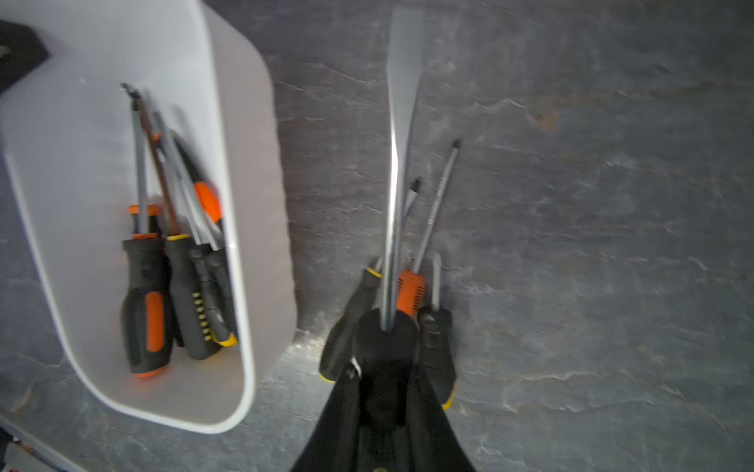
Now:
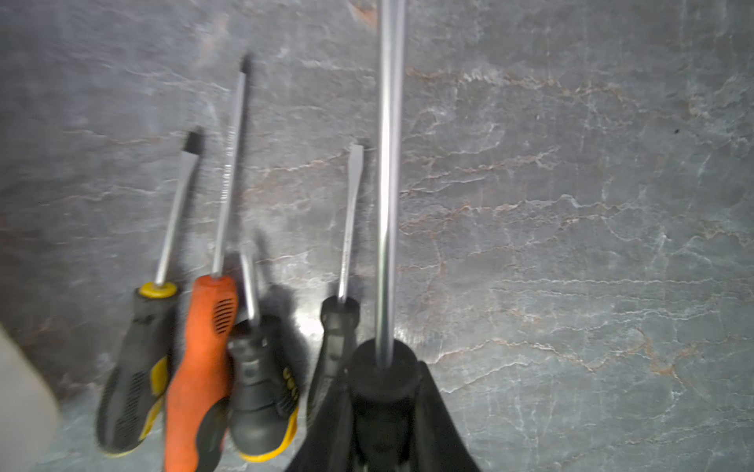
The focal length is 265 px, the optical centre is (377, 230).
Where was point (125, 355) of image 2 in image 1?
[351, 310]
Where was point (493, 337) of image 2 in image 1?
[620, 369]
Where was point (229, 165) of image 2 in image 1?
[436, 201]
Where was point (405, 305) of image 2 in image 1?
[543, 323]
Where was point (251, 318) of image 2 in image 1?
[434, 304]
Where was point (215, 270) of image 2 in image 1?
[415, 267]
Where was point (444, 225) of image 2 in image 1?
[582, 265]
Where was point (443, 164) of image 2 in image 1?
[585, 220]
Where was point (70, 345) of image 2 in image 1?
[304, 300]
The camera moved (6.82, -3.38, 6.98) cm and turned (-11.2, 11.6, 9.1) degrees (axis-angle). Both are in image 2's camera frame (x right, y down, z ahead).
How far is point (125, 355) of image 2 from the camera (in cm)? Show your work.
Same point in image 1: (351, 310)
Lens distortion: small, but non-square pixels can throw off triangulation
Depth ≈ 12.7 cm
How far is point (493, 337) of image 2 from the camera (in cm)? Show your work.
Same point in image 1: (620, 369)
Lens distortion: small, but non-square pixels can throw off triangulation
Depth ≈ 15.6 cm
